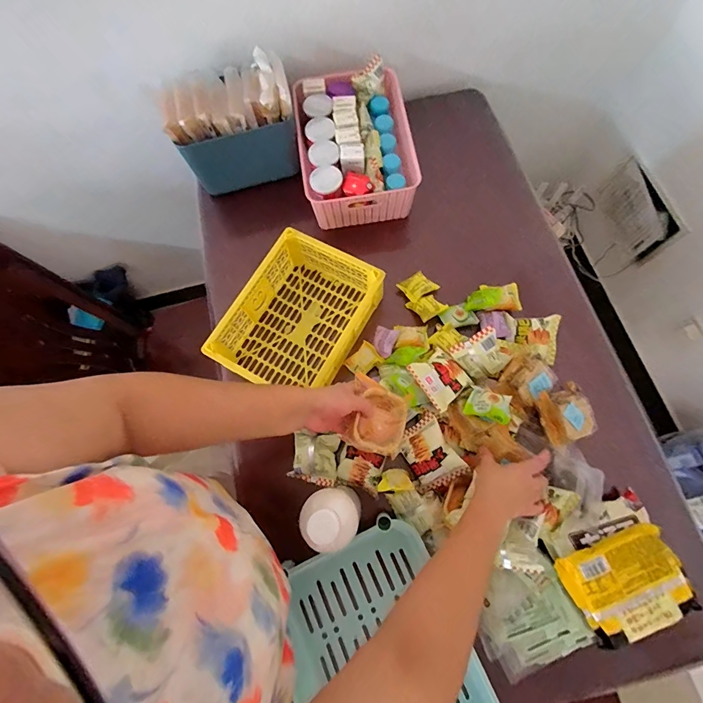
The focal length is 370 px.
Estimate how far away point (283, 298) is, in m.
0.676
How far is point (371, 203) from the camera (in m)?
0.770
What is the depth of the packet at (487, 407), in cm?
61.2
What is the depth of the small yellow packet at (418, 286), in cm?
76.6
